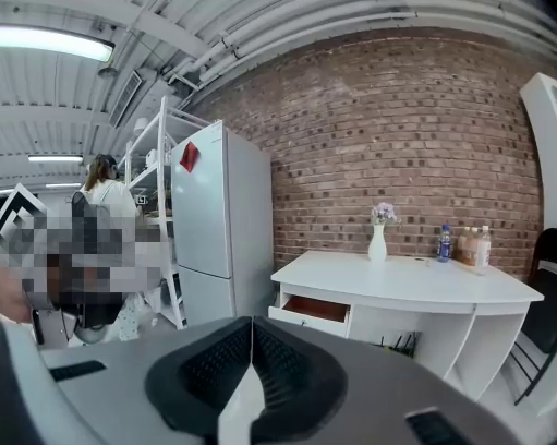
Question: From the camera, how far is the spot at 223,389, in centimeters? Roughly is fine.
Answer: It's about 6 cm away.

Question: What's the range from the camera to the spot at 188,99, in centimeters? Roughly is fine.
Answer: Somewhere near 162 cm.

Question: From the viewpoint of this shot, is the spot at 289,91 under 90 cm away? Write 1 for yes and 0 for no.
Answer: 0

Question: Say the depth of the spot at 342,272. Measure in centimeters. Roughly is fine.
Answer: Estimated at 74 cm.

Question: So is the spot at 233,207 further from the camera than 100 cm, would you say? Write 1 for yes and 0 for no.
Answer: 0

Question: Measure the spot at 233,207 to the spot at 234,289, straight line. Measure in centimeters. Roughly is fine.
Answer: Just about 46 cm.

